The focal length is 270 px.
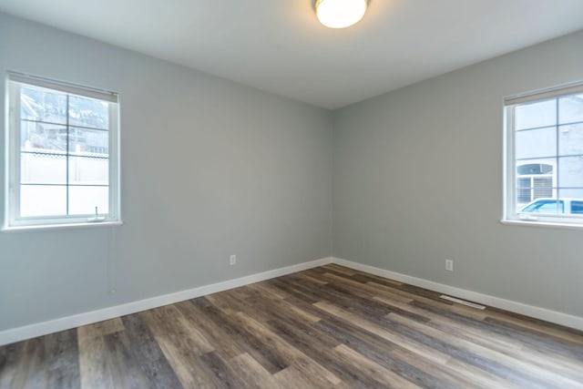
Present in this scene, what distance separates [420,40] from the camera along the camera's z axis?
2355mm

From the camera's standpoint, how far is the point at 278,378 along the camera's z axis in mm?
1669

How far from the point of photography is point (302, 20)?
2.09 metres

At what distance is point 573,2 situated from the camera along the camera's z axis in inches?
74.6

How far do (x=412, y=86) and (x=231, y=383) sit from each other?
11.6 feet

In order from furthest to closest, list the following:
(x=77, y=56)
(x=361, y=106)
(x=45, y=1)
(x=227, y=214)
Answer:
(x=361, y=106) → (x=227, y=214) → (x=77, y=56) → (x=45, y=1)

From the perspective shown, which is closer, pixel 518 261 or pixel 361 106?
pixel 518 261

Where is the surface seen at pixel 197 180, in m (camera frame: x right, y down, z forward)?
(-1.05, -0.15, 2.96)

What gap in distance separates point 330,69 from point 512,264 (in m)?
2.69

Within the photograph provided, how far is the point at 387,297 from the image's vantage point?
293 centimetres

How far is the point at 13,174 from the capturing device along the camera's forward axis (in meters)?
2.10

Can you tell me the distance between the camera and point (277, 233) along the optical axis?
3.71 m

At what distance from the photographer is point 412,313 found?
2.54 m

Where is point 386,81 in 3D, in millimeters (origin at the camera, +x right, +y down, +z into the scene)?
(1151, -1366, 3219)

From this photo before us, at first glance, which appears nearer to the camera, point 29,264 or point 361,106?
point 29,264

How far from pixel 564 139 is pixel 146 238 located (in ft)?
13.1

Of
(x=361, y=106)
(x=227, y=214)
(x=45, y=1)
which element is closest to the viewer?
(x=45, y=1)

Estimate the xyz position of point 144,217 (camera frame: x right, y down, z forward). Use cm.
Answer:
(-145, 22, 263)

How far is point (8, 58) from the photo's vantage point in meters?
2.05

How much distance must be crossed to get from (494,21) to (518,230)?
186 cm

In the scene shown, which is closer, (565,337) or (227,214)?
(565,337)

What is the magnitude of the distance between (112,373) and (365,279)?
111 inches

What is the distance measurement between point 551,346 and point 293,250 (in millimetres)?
2717
